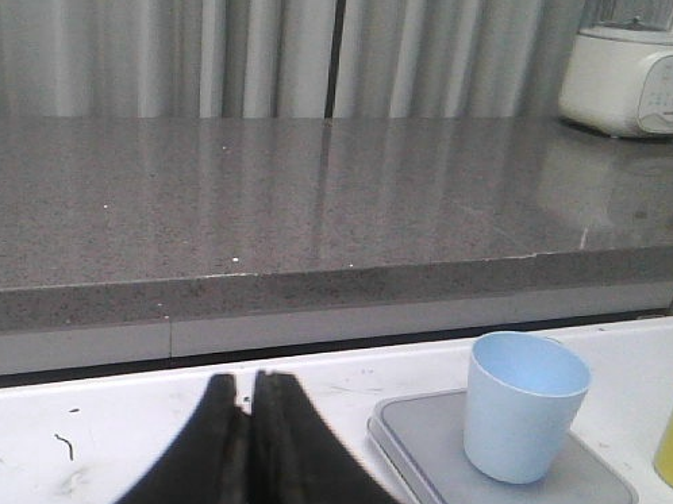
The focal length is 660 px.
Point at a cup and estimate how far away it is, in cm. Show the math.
Location: (535, 414)
Edges: (514, 483), (535, 336)
Apparent size = √((535 − 514)² + (483 − 336)²) = 148 px
True size ≈ 10.2 cm
Depth = focal length × true size ÷ apparent size = 660 × 10.2 ÷ 148 = 45.5 cm
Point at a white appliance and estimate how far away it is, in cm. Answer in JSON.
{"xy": [626, 76], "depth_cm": 114.7}
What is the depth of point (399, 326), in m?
0.68
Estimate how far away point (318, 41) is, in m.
1.19
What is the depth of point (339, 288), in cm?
63.4
